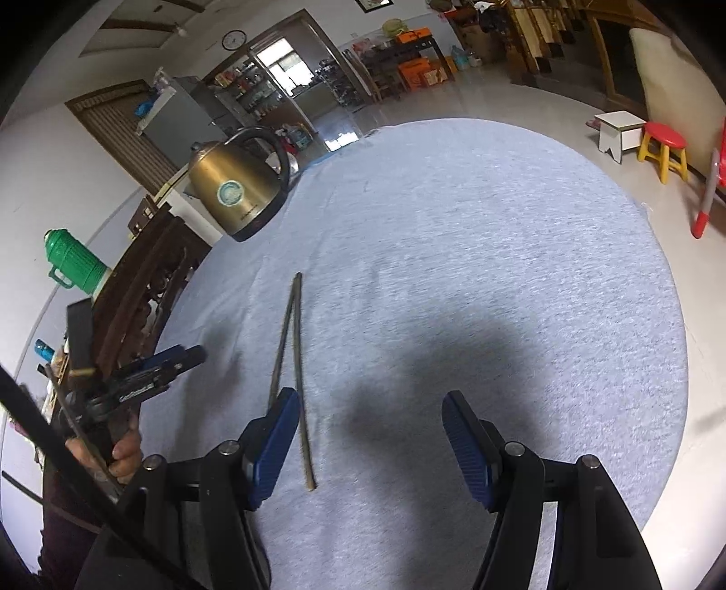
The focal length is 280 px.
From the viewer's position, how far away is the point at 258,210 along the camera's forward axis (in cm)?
46.3

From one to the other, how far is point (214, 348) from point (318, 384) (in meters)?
0.187

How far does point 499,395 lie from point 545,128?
1.947 m

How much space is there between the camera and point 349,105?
362.3 cm

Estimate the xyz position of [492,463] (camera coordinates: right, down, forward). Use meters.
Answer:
(0.036, 0.042, 0.067)

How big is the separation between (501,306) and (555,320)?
3.7cm

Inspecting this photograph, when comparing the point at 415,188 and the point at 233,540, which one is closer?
the point at 233,540

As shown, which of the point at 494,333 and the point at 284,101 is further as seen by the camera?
the point at 284,101

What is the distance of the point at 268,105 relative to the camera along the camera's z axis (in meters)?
3.173

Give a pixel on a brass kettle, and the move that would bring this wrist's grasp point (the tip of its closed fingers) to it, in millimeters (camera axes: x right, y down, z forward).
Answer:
[236, 191], offset (-238, -268, 298)

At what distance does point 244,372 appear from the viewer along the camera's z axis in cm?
25.2

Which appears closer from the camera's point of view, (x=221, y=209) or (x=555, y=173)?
(x=555, y=173)

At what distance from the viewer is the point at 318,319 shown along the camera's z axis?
0.238 m

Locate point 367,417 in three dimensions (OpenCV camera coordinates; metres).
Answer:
(0.000, 0.062, 0.167)

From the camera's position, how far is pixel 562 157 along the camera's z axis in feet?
0.647

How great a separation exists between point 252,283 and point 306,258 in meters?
0.093

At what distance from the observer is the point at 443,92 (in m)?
2.332

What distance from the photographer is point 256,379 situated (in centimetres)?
23.8
